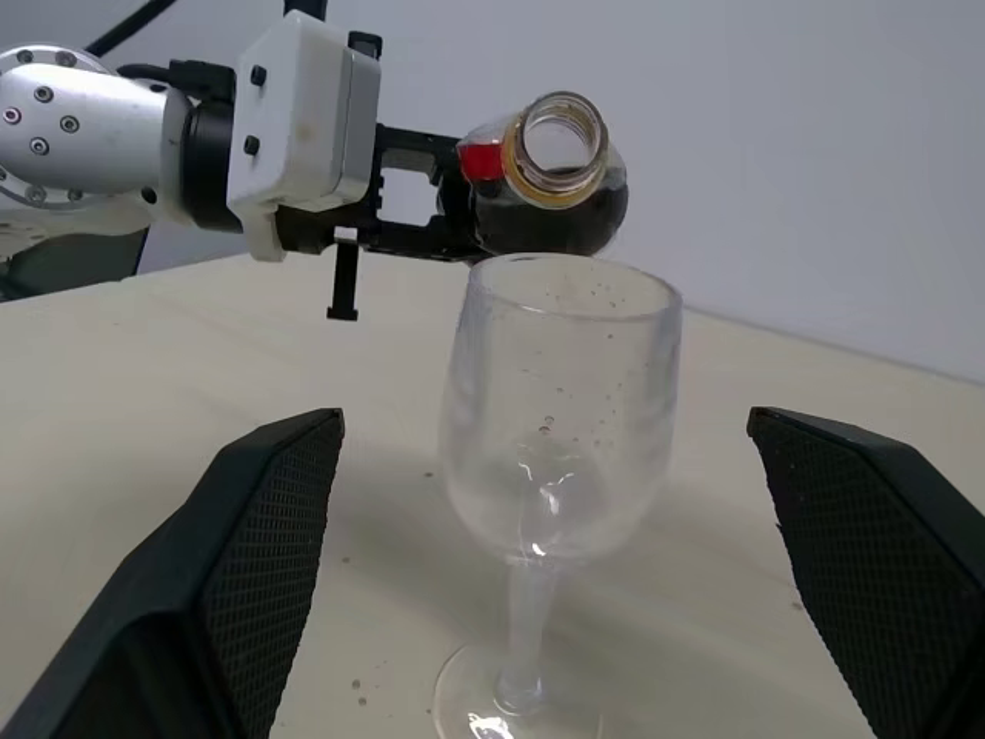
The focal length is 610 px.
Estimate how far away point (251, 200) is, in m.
0.193
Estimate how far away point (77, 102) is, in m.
0.209
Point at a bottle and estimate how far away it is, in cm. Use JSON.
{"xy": [542, 168], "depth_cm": 18.6}
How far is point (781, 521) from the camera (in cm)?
9.4
